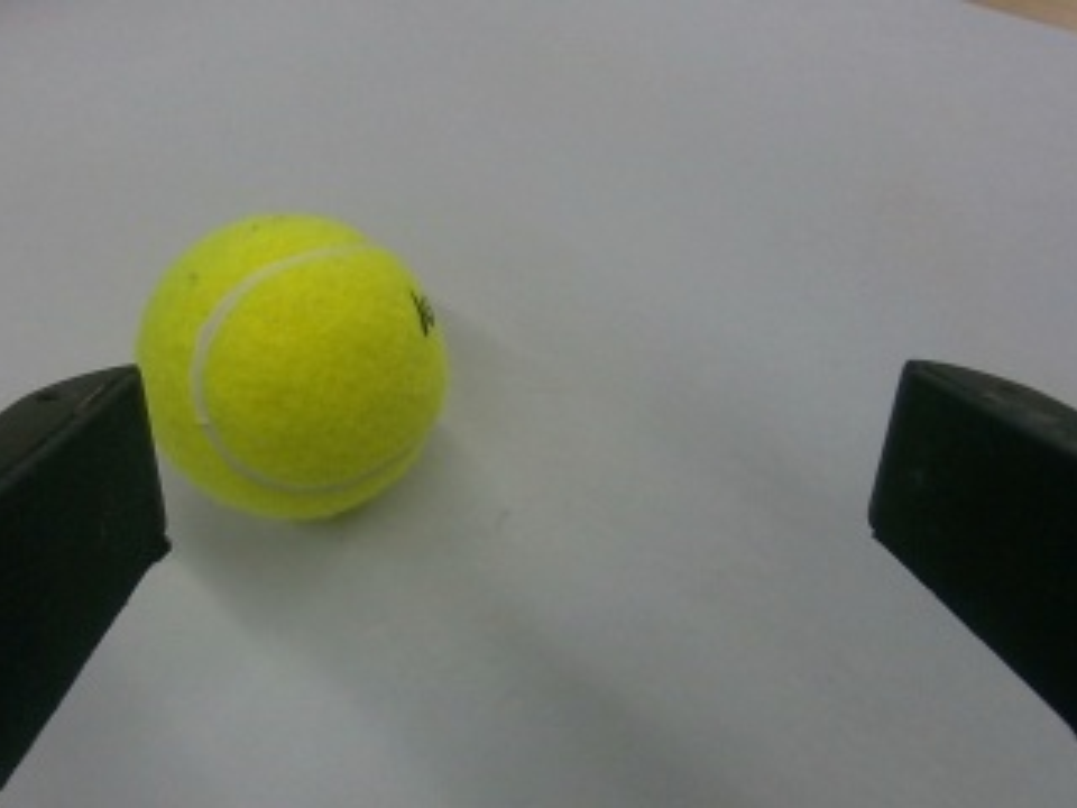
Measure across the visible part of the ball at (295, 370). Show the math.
Real size ≈ 6.3 cm
Opposite edges: (262, 218), (327, 518)
Apparent size = √((327 − 262)² + (518 − 218)²) = 307 px
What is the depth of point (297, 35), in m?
0.319
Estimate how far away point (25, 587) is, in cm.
6.5
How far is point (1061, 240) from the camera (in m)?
0.233
